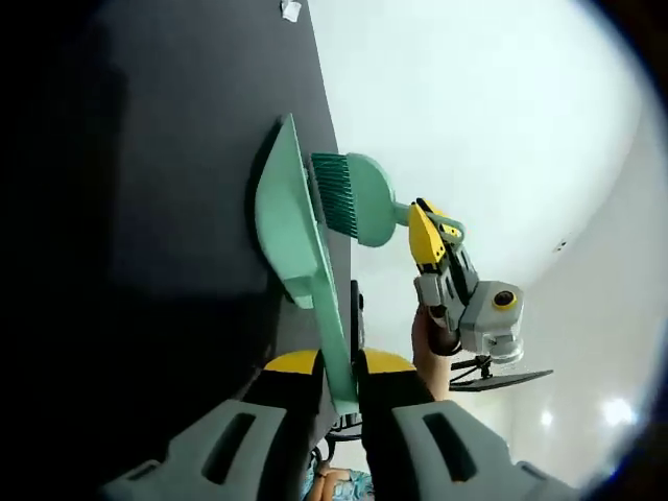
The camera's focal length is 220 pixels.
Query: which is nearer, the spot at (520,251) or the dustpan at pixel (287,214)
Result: The dustpan at pixel (287,214) is nearer.
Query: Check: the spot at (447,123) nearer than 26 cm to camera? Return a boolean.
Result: False
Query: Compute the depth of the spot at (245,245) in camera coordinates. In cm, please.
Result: About 11 cm from the camera.
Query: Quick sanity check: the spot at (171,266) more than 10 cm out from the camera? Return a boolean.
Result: False
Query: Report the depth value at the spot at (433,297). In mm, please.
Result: About 198 mm.
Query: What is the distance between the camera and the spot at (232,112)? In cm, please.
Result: Approximately 9 cm.
